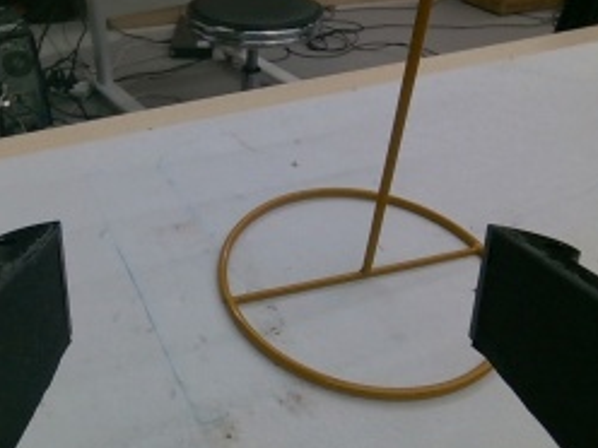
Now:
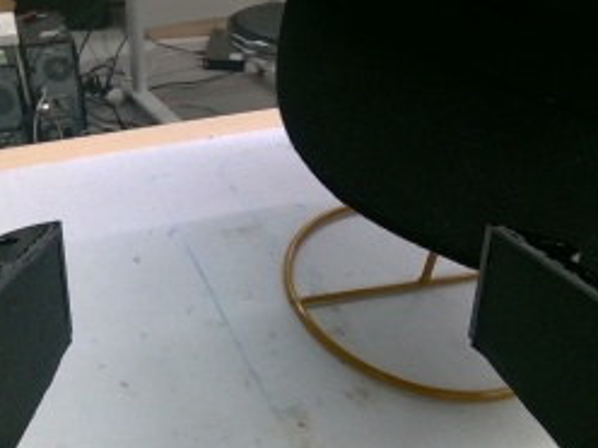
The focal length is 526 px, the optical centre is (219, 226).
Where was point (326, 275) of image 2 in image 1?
[264, 271]
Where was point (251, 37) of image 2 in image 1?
[212, 23]
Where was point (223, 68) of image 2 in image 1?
[190, 56]
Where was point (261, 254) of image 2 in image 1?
[196, 251]
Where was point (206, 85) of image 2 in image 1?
[173, 74]
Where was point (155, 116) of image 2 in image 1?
[121, 108]
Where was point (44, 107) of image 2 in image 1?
[5, 104]
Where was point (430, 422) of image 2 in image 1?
[366, 425]
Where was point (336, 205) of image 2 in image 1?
[279, 195]
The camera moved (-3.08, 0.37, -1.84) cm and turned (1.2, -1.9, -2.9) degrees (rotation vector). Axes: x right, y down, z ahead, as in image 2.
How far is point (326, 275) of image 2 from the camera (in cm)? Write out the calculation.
Same point in image 1: (264, 271)
Lens distortion: small
Without the rotation = (264, 271) rotated by (-1.2, 1.9, 2.9) degrees = (279, 285)
Shift in x = 279 - 326 = -47 px
Pixels from centre = 279 - 219 = 60 px
Depth = (focal length · move right - pixels from centre · move ahead) / shift = (526 · (-3.08) - 60 · (-1.84)) / (-47) = (-1620.08 - (-110.4)) / (-47) = -1509.68 / (-47) = 32.1 cm
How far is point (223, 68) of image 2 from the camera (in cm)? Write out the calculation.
Same point in image 1: (190, 56)
Lens distortion: small
Without the rotation = (190, 56) rotated by (-1.2, 1.9, 2.9) degrees = (216, 67)
Shift in x = 216 - 223 = -7 px, too small to triangulate
Estimated depth ≈ 232.2 cm
